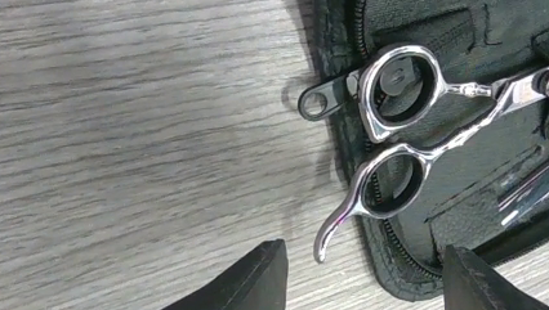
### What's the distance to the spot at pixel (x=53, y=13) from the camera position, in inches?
5.3 in

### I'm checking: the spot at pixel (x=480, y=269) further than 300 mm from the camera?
nope

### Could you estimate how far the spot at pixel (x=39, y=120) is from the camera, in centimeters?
14.0 cm

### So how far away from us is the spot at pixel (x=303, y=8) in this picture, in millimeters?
155 mm

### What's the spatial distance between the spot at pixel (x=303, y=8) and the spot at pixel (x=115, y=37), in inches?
1.9 in

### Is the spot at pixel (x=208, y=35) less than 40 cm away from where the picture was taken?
yep

